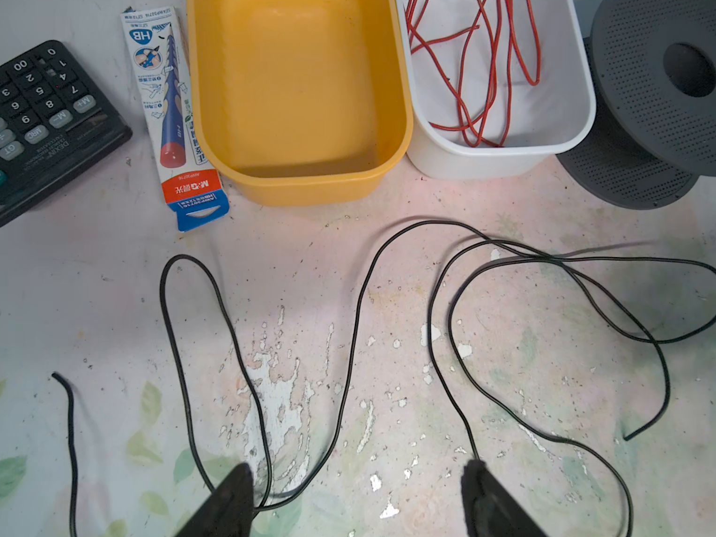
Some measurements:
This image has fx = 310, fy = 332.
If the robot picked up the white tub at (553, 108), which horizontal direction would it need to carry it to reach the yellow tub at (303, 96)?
left
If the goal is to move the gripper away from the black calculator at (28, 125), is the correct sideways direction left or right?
right
